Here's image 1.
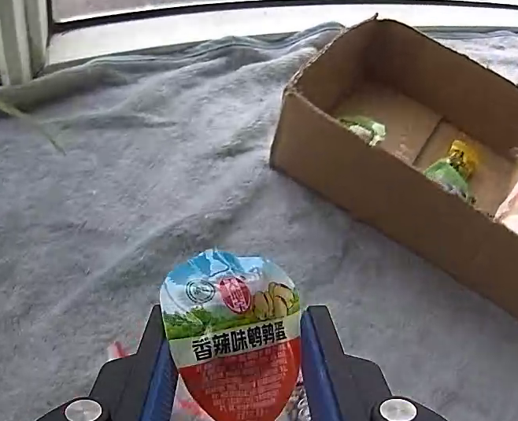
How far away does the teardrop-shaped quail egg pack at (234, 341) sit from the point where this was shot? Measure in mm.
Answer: 110
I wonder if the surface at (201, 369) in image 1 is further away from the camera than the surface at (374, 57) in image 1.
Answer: no
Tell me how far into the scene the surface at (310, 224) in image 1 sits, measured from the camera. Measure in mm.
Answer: 299
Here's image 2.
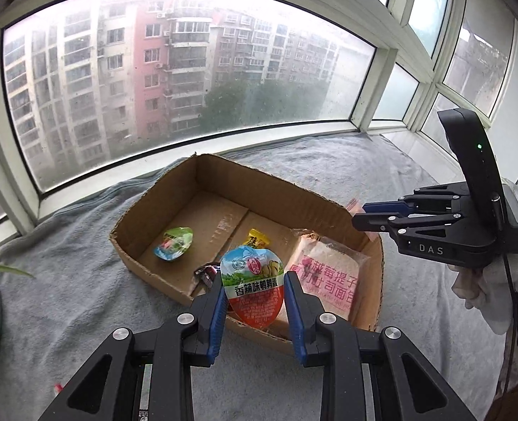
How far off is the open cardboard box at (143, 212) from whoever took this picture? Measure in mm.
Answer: 210
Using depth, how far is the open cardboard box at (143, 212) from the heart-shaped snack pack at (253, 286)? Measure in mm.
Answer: 162
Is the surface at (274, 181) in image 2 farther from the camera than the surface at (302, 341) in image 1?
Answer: yes
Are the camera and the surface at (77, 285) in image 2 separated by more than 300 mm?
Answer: no
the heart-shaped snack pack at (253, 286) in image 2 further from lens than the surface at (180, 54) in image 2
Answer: no
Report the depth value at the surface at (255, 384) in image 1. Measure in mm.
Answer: 113
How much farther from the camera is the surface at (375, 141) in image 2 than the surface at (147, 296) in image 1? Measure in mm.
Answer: 388
